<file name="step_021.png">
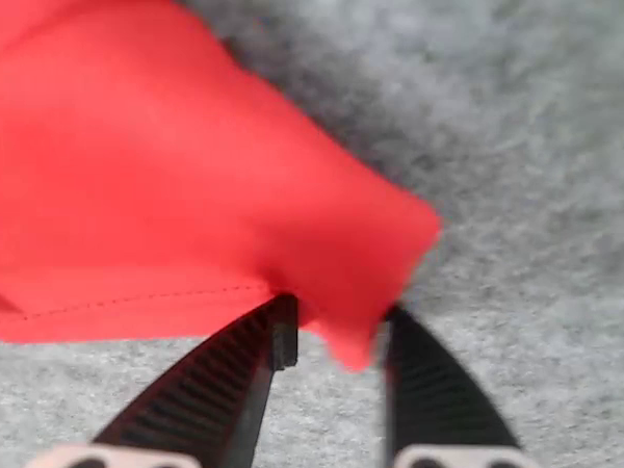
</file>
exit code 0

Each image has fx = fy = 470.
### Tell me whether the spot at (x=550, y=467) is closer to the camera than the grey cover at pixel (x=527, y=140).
No.

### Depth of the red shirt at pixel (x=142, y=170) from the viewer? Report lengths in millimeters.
89 millimetres.

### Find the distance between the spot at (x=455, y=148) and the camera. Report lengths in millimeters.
79 millimetres.

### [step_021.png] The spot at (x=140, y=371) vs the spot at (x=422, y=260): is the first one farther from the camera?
Yes.

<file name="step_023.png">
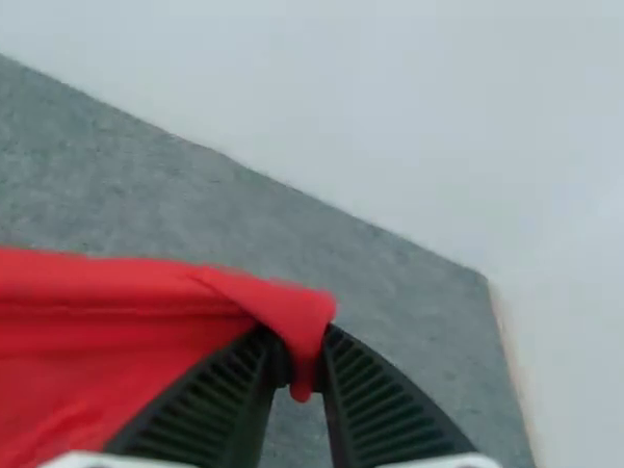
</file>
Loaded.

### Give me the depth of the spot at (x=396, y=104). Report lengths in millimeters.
461 millimetres.

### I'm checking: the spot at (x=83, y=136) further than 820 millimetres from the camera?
No.

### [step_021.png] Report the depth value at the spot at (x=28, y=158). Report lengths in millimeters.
89 millimetres.

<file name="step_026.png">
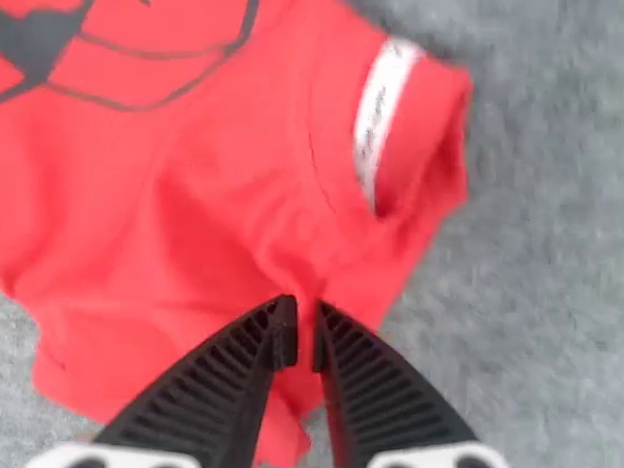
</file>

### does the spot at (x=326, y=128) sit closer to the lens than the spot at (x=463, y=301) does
Yes.

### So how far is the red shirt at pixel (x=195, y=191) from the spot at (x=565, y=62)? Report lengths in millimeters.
149 millimetres.

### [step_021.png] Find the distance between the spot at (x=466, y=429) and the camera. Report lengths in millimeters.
82 millimetres.

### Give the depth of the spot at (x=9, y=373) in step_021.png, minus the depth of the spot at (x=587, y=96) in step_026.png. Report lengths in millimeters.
-30 millimetres.

